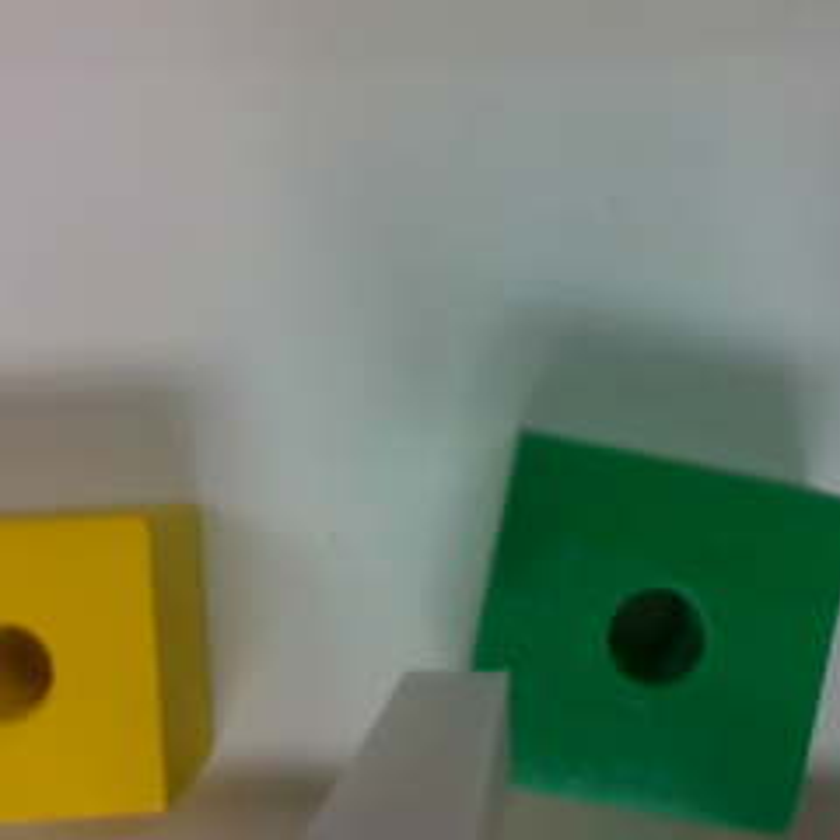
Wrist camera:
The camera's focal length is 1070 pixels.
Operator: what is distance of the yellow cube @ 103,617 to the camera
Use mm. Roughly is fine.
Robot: 177 millimetres
